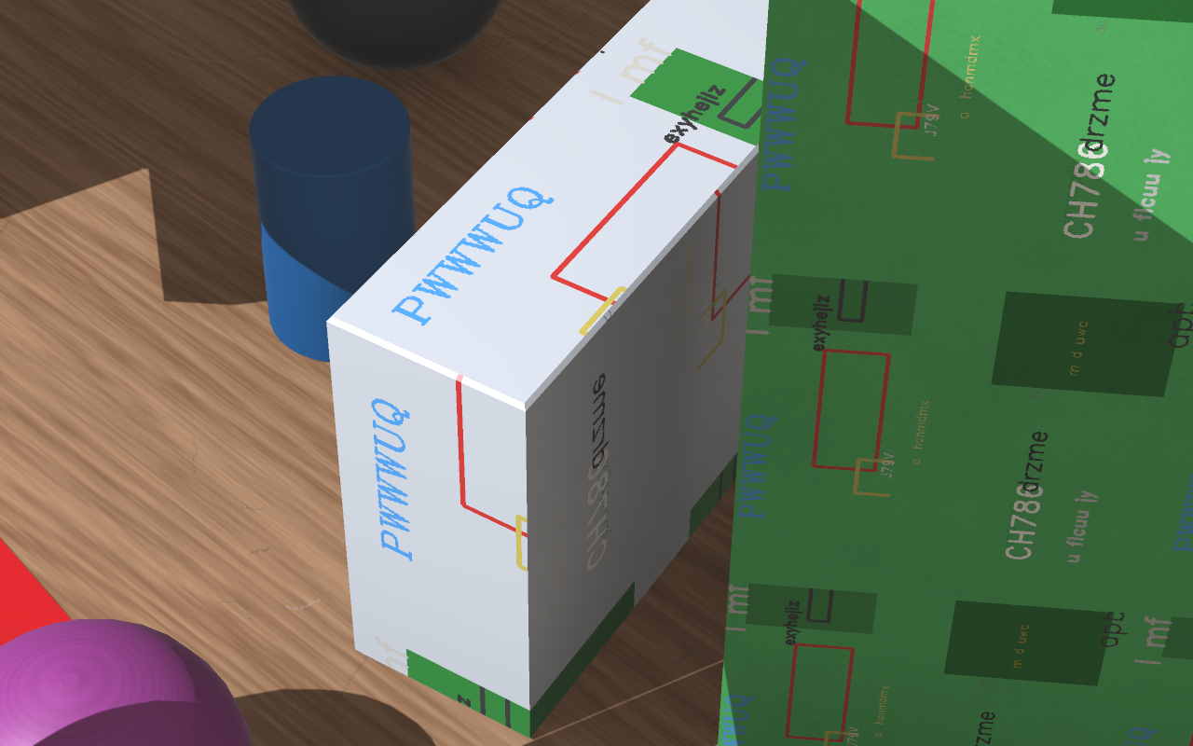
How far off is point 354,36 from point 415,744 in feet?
0.625

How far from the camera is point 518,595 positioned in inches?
18.35

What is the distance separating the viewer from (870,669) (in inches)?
18.28

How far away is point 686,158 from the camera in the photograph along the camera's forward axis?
1.565ft

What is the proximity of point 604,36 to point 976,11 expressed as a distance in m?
0.293

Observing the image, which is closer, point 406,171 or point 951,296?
point 951,296

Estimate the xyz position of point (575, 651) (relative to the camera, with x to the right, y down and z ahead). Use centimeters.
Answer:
(-0.4, 5.3, 49.7)

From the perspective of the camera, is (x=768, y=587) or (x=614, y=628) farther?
(x=614, y=628)

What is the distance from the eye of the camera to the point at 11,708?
0.429 m

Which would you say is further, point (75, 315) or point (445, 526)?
point (75, 315)

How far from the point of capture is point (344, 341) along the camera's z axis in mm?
447

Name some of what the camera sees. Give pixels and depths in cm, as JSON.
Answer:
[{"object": "box", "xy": [555, 369], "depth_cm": 43.8}]

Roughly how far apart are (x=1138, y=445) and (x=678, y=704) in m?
0.120

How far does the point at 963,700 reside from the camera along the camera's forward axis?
0.468 metres

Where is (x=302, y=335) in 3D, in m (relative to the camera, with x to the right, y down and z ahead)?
(-0.063, -0.008, 0.563)

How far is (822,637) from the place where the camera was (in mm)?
459

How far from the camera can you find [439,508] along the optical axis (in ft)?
1.519

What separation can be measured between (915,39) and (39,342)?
0.266 m
